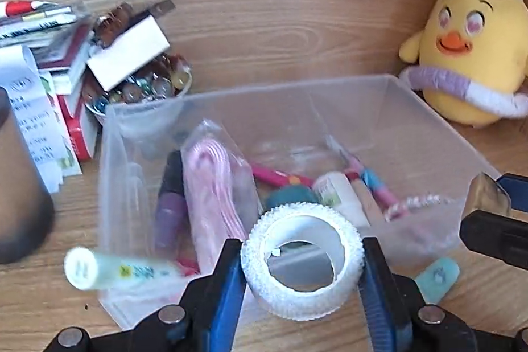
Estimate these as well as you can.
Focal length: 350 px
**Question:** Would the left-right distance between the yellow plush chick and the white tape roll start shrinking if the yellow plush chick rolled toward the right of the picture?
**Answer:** no

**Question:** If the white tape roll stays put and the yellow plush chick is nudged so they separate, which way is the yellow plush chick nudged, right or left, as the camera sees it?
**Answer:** right

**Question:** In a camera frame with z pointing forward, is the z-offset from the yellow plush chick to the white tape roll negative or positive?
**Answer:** negative

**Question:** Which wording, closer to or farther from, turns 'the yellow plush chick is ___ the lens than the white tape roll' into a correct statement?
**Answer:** farther from

